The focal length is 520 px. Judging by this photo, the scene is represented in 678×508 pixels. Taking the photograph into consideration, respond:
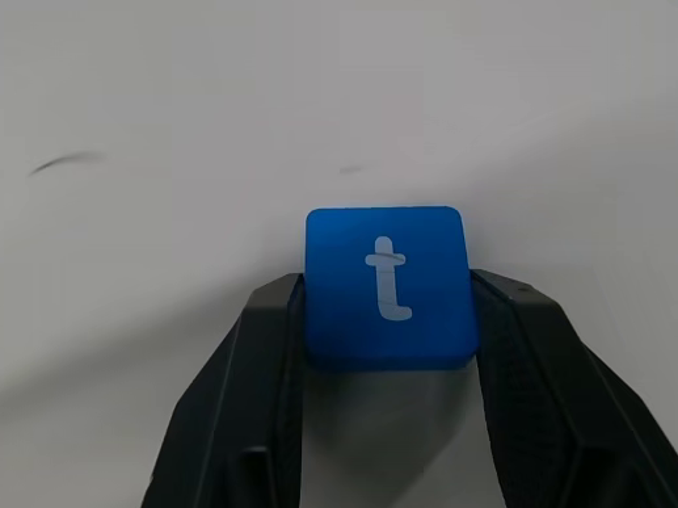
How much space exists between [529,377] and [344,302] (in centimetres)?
3.5

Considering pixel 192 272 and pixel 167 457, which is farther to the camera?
pixel 192 272

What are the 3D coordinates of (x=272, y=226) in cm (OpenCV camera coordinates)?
(-1.6, -0.7, 12.3)

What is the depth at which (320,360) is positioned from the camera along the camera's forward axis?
9.0 centimetres

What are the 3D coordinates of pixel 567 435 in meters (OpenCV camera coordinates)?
(0.027, 0.021, 0.062)

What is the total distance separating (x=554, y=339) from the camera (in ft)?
0.232

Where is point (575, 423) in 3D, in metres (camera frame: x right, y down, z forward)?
(0.028, 0.020, 0.062)

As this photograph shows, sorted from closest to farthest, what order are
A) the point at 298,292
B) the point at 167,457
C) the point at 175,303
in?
the point at 167,457 → the point at 298,292 → the point at 175,303

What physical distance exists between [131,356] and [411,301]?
0.194 ft

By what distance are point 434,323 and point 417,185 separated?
0.047m

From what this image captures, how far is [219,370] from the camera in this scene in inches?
2.71

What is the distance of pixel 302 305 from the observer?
0.288 feet

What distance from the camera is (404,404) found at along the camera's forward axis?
0.105 meters

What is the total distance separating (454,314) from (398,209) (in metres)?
0.023

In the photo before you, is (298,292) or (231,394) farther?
(298,292)

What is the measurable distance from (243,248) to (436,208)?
1.80 inches

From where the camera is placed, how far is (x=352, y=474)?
0.319 feet

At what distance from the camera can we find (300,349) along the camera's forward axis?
85 mm

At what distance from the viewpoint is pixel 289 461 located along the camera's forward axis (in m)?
0.069

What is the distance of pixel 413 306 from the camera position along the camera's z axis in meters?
0.093

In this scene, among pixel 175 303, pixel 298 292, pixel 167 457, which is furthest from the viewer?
pixel 175 303

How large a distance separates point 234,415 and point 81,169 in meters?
0.091
